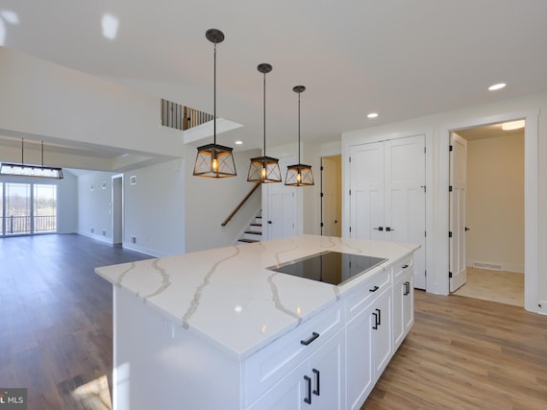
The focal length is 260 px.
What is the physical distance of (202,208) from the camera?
5907 mm

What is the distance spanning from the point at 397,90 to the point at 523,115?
5.34 feet

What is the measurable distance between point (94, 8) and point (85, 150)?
5856mm

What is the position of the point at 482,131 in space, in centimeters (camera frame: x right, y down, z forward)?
(367, -130, 465)

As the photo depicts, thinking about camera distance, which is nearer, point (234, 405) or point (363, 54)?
point (234, 405)

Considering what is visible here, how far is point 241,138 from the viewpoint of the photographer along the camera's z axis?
4953mm

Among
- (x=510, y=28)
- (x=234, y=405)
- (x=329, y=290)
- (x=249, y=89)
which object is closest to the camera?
(x=234, y=405)

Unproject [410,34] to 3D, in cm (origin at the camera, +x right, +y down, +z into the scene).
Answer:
(104, -130, 199)

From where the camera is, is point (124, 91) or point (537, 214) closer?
point (537, 214)

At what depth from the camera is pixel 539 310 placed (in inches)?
122

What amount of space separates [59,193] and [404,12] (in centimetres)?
1351

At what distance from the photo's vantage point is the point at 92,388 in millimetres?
1849

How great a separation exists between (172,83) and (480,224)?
20.0 ft

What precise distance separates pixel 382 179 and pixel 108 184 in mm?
8842

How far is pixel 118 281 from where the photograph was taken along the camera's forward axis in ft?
4.69

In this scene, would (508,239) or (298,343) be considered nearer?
(298,343)

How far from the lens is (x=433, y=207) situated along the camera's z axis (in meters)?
3.80

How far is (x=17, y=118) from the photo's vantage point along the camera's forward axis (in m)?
3.42

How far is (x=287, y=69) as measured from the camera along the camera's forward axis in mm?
2464

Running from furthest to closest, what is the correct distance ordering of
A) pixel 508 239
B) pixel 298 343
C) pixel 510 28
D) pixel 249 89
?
pixel 508 239, pixel 249 89, pixel 510 28, pixel 298 343

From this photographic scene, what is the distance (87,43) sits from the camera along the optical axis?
2023 mm

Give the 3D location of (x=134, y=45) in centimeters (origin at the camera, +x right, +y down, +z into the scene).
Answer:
(-112, -128, 206)

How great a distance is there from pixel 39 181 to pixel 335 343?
13.6 metres
